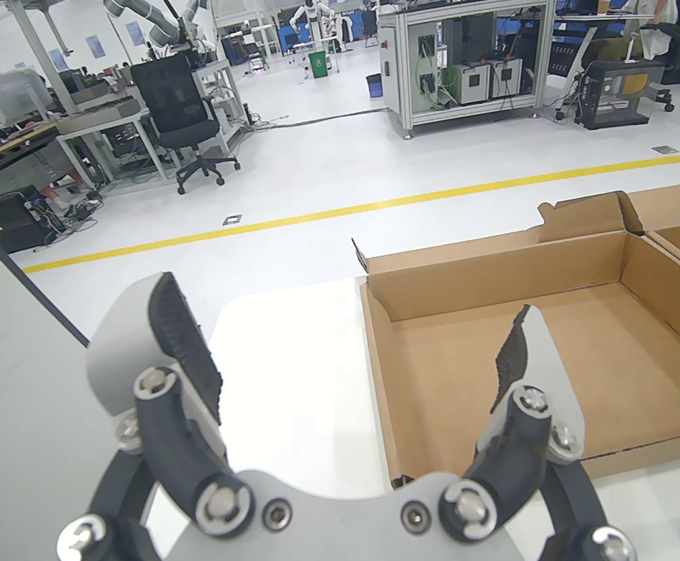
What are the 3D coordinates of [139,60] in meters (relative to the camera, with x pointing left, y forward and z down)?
(2.189, 3.494, -2.403)

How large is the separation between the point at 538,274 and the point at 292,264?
61.48 inches

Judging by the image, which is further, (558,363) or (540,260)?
(540,260)

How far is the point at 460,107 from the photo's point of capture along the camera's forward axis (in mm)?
2906

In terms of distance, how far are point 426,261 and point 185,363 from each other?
1.157ft

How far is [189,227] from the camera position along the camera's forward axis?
2.448 metres

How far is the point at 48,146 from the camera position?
3.245m

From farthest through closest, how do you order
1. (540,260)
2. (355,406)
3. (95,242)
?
(95,242) > (540,260) > (355,406)

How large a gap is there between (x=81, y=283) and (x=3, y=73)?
2404 millimetres

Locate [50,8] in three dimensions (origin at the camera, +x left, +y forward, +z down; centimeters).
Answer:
(328.1, 342.9, -308.5)

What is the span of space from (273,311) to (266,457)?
8.18 inches

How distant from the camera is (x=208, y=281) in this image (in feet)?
6.165

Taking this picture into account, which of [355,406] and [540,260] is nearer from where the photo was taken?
[355,406]

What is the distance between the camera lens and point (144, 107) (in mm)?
3083

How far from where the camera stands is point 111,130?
3532mm

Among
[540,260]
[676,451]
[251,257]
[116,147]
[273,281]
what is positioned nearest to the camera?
[676,451]

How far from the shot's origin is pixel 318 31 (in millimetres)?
5794

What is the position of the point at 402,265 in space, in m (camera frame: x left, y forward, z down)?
(-0.080, 0.415, -0.019)

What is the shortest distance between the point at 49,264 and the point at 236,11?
17.044 feet

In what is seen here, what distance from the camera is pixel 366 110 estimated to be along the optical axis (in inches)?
150.29

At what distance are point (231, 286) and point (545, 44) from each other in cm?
316.8

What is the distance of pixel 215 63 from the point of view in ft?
11.468

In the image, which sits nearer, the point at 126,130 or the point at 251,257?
the point at 251,257
